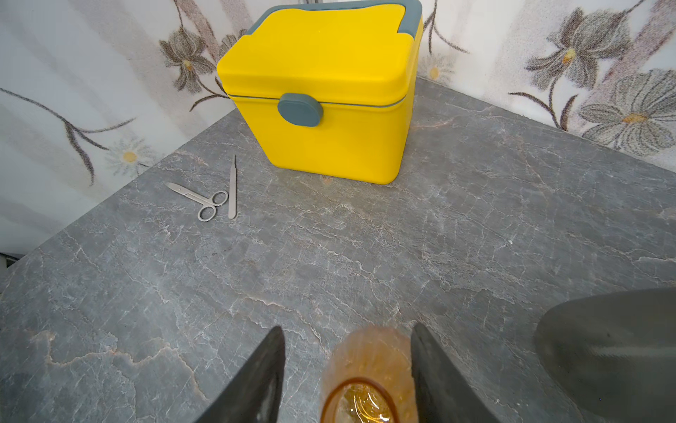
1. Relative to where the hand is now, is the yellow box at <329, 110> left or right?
left
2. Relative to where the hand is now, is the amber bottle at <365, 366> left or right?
right
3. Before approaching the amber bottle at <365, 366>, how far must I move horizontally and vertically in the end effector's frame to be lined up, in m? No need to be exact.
0.02 to the right / 0.14 down
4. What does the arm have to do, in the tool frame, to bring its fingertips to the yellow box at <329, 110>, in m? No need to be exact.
0.02 to the left / 0.06 up / 0.20 forward
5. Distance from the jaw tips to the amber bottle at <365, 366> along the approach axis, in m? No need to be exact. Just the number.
0.08
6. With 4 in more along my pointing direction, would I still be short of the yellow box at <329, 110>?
yes
